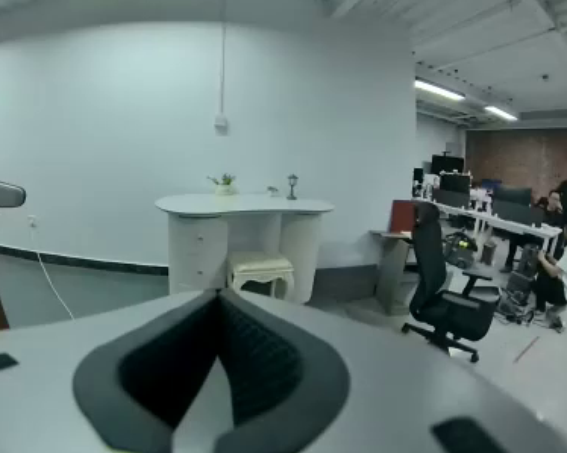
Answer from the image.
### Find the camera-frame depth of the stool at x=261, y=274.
about 1.433m

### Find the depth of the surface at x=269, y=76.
about 1.641m

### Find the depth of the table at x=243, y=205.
about 1.450m

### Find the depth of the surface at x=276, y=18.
about 1.501m

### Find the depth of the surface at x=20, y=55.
about 0.798m

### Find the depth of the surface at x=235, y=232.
about 1.942m

